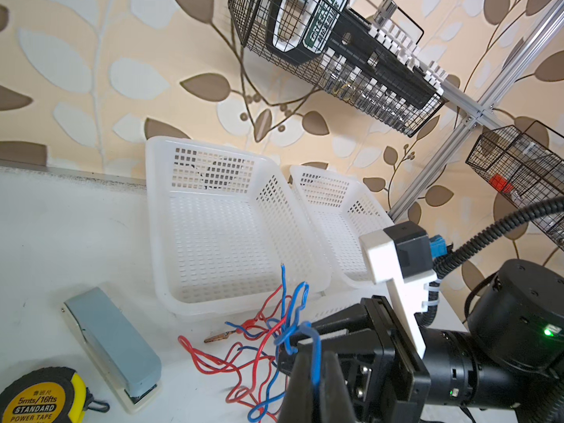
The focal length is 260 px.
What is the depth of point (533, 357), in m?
0.18
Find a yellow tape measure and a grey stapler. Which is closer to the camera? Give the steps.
Yellow tape measure: pixel (31, 407), depth ≈ 24.5 cm
Grey stapler: pixel (114, 342), depth ≈ 28.7 cm
Compare the depths: 24.5 < 28.7
Closer to the camera: yellow tape measure
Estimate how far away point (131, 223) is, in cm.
45.9
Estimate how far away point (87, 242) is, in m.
0.40
